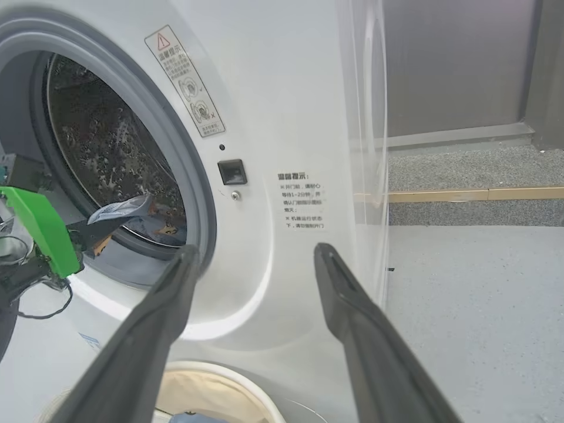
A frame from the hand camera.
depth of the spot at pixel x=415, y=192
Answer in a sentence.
I'd estimate 85.6 cm.
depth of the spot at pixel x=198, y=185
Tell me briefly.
25.7 cm.
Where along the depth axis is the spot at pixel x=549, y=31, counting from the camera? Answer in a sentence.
I'd estimate 79.9 cm.
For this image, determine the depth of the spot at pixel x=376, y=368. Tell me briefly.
6.5 cm from the camera.
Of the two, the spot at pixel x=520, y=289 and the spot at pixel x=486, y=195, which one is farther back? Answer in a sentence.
The spot at pixel x=486, y=195 is more distant.
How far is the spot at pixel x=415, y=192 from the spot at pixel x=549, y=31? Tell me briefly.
Close to 56.6 cm.
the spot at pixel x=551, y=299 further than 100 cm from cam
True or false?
False
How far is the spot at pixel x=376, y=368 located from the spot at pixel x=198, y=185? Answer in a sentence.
It comes to 22.3 cm.
